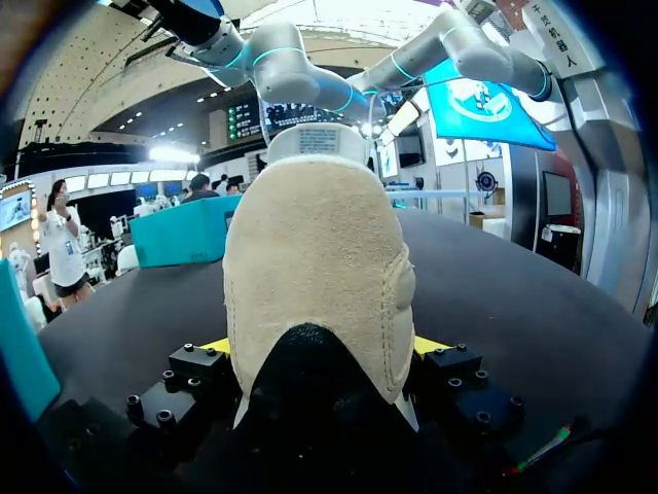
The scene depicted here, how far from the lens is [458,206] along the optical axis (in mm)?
3653

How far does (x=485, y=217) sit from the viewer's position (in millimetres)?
1615

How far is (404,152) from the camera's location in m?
5.458

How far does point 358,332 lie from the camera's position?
2.17 inches

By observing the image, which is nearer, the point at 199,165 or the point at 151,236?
the point at 151,236

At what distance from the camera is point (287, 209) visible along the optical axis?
61 millimetres

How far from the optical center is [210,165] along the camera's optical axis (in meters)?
6.295

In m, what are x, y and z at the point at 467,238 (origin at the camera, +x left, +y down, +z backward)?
(-0.309, -0.031, -0.406)

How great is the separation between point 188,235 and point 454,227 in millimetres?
658

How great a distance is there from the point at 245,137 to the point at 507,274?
7289 mm

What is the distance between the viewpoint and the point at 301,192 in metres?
0.061

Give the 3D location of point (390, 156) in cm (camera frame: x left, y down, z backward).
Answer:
(-189.5, -284.5, -585.9)

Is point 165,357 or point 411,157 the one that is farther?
point 411,157

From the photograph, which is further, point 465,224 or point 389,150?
point 389,150

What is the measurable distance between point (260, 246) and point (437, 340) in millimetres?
153

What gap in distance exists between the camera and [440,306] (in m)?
0.191

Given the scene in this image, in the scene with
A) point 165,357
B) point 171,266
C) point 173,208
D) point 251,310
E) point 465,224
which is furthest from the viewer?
point 465,224

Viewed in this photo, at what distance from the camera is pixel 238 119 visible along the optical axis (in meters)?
5.617

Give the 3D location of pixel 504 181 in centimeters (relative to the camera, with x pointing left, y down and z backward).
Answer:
(-255.7, -101.8, -222.8)

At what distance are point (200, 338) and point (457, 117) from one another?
5.236 ft

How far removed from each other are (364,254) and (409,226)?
0.559 meters

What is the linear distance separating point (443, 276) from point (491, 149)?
3.459 m

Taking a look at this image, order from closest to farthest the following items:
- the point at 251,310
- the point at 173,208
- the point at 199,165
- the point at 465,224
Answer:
1. the point at 251,310
2. the point at 173,208
3. the point at 465,224
4. the point at 199,165
